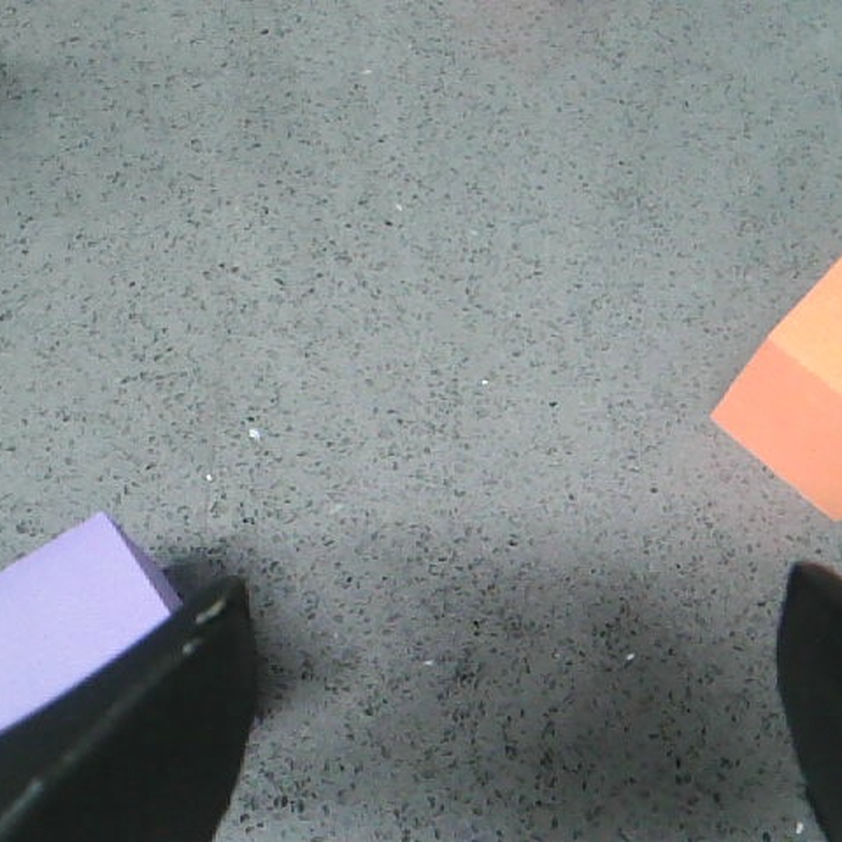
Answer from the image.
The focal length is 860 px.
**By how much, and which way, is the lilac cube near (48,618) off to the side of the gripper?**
left: 11.8 cm

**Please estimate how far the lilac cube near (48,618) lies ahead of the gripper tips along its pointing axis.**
approximately 8.2 cm

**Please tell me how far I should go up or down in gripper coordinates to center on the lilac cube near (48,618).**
down: 5.4 cm

